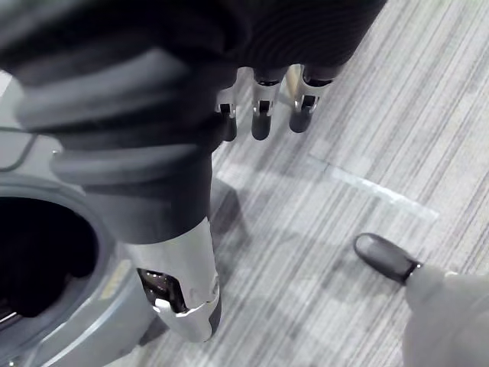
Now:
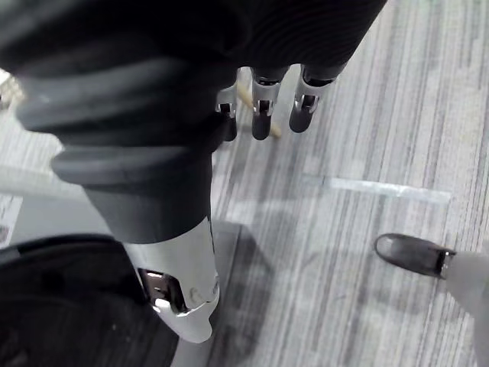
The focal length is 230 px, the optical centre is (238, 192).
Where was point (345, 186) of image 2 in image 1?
[345, 180]
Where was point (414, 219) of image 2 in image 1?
[398, 227]
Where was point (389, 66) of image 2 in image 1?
[430, 73]
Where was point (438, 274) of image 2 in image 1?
[402, 281]
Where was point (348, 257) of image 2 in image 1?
[326, 245]
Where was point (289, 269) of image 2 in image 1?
[266, 241]
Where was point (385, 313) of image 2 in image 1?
[342, 302]
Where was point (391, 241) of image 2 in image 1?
[371, 241]
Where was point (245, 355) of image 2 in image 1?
hidden
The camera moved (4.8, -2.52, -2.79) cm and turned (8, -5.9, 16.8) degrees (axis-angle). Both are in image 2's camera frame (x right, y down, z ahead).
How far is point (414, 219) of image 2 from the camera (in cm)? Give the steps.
In image 1: (398, 227)
Lens distortion: small
With the camera's turn undone = (398, 227) rotated by (-8, 5.9, -16.8) degrees = (448, 208)
Disparity in x = 448 - 414 = 34 px
Pixels from centre = 448 - 238 = 210 px
Depth = (focal length · move right - pixels from centre · move ahead) / disparity = (230 · 4.8 - 210 · (-2.79)) / 34 = (1104 - (-585.9)) / 34 = 1689.9 / 34 = 49.7 cm
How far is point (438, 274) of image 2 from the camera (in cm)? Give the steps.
In image 1: (402, 281)
Lens distortion: small
With the camera's turn undone = (402, 281) rotated by (-8, 5.9, -16.8) degrees = (479, 266)
Disparity in x = 479 - 438 = 41 px
Pixels from centre = 479 - 238 = 241 px
Depth = (focal length · move right - pixels from centre · move ahead) / disparity = (230 · 4.8 - 241 · (-2.79)) / 41 = (1104 - (-672.39)) / 41 = 1776.39 / 41 = 43.3 cm
